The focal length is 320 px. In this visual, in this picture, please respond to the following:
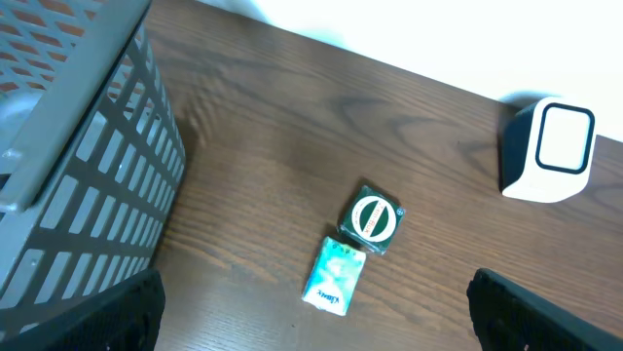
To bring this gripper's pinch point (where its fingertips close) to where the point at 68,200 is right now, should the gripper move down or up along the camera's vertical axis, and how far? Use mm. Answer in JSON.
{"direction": "up", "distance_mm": 21}

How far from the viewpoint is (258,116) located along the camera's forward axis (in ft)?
1.432

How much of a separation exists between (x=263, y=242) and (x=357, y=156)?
171 millimetres

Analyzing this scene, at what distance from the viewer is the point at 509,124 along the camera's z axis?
457 millimetres

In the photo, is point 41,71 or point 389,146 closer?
point 41,71

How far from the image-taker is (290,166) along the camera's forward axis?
0.421m

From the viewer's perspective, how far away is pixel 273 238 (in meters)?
0.390

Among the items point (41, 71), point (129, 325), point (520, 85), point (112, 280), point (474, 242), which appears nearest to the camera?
point (129, 325)

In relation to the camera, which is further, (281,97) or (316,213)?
(281,97)

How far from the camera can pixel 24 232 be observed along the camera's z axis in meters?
0.116

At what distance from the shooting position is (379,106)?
46.6cm

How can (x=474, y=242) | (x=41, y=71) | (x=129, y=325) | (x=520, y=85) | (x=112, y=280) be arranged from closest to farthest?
(x=129, y=325) → (x=112, y=280) → (x=41, y=71) → (x=474, y=242) → (x=520, y=85)

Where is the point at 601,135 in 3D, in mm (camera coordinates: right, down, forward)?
(461, -65, 503)

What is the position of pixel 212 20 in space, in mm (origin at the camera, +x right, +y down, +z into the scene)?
(-153, -233, 473)

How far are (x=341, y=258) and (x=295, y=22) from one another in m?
0.348

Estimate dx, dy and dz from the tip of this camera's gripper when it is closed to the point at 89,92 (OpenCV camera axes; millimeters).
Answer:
(-92, -68, 34)

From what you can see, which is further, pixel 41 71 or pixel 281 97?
pixel 281 97

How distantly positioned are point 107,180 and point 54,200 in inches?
1.63

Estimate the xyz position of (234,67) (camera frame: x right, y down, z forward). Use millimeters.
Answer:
(-115, -155, 454)

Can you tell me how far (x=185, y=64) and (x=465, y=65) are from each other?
0.400 meters

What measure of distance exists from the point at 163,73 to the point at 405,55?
348 mm

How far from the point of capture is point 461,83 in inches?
19.07

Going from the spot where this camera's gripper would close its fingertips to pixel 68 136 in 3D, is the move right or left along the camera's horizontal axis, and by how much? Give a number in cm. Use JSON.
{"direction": "left", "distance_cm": 9.6}

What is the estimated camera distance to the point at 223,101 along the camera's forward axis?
0.436m

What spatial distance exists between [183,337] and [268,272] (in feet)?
0.374

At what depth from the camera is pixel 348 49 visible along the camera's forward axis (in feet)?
1.600

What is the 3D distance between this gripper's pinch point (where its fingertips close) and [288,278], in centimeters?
29.9
